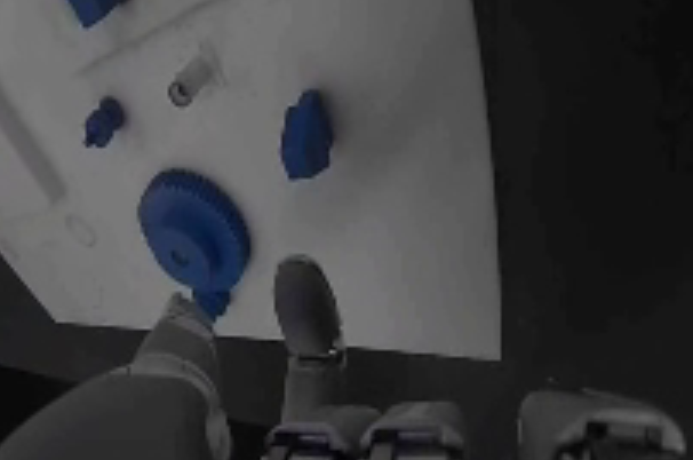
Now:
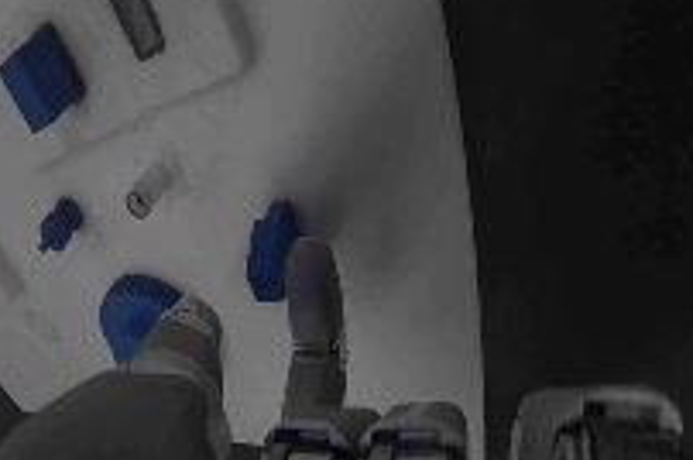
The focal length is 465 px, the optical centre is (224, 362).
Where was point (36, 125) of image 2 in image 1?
[86, 20]
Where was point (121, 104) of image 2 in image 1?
[165, 2]
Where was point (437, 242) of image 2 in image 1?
[455, 128]
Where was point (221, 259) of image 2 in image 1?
[255, 146]
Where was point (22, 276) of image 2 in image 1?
[63, 180]
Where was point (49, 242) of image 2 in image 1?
[93, 138]
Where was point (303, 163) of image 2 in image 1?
[332, 54]
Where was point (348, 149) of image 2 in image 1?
[373, 40]
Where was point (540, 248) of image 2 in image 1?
[550, 139]
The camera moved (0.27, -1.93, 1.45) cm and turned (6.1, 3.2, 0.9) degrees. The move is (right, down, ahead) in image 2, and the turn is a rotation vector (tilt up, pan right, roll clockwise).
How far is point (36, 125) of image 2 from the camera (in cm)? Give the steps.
Same point in image 1: (86, 20)
Lens distortion: too large to triangulate
Estimated depth ≈ 13.5 cm
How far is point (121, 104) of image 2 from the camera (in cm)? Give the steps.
Same point in image 1: (165, 2)
Lens distortion: too large to triangulate
Estimated depth ≈ 13.9 cm
